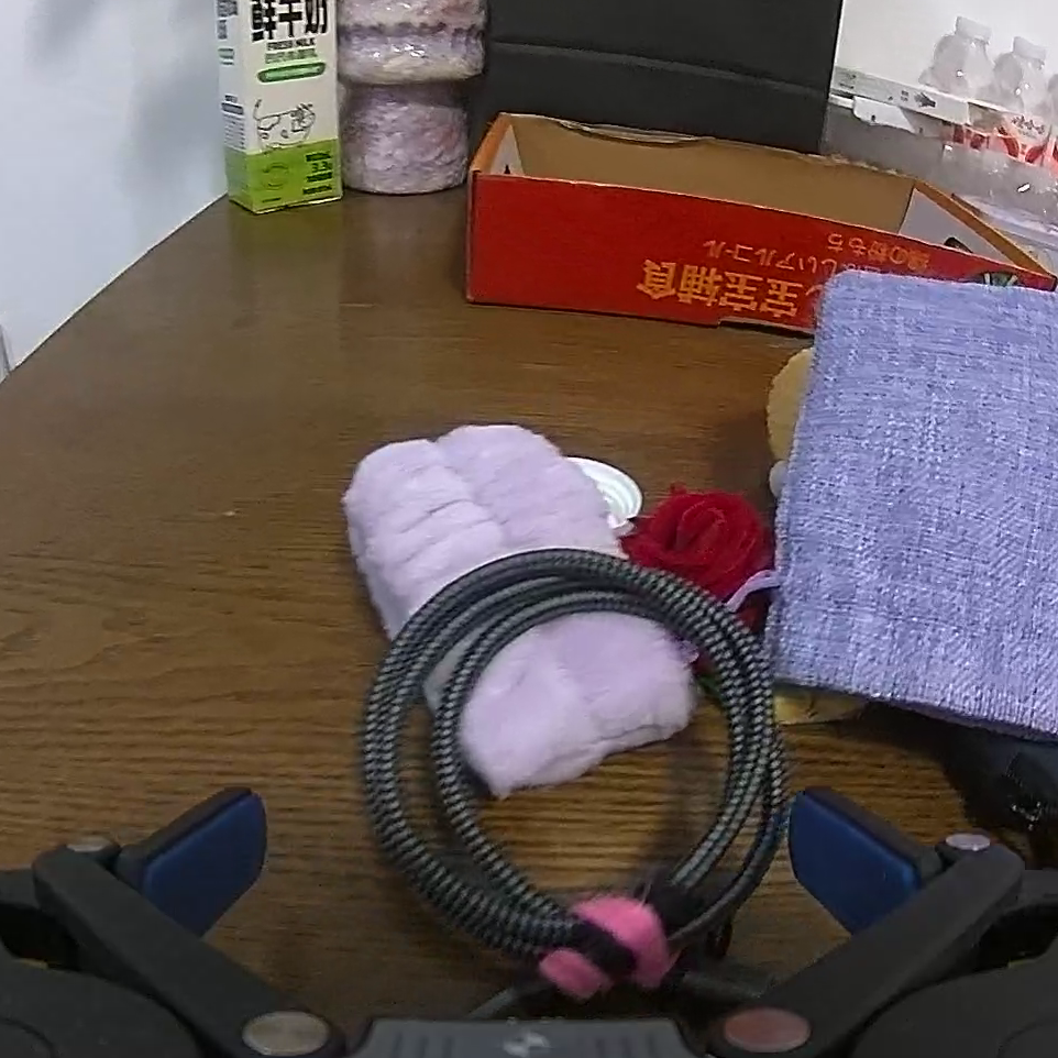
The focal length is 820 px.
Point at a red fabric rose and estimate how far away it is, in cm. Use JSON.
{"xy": [704, 536], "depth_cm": 21.1}
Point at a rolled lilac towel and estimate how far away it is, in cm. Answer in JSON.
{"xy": [487, 496], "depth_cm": 19.6}
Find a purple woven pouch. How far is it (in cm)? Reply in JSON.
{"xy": [957, 508], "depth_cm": 18.7}
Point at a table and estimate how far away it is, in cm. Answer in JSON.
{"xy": [116, 563], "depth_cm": 23.8}
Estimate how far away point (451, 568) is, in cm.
18.3
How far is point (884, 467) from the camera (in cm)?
19.7
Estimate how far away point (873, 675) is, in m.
0.18
